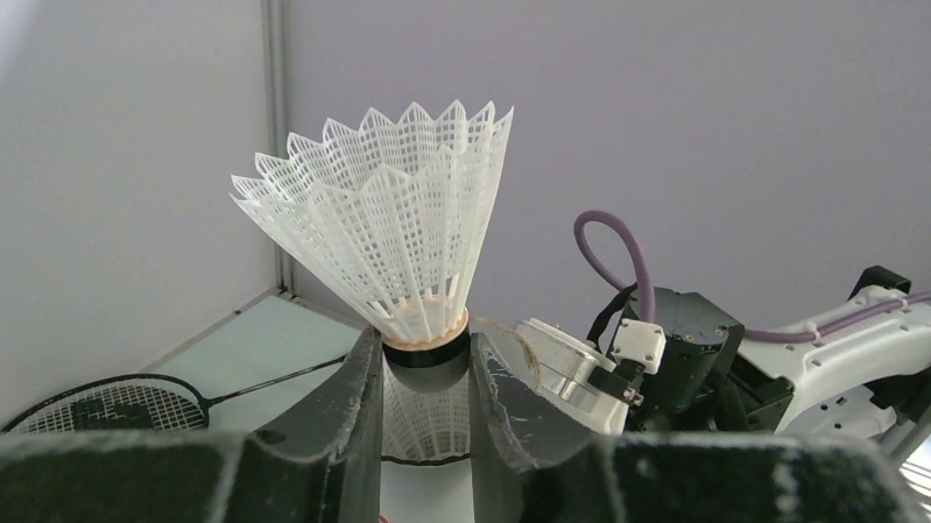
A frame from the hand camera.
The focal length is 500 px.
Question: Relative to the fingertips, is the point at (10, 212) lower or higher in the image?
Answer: higher

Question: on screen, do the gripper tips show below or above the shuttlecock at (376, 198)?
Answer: below

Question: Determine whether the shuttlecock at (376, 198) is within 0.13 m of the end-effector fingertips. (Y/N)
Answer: Y

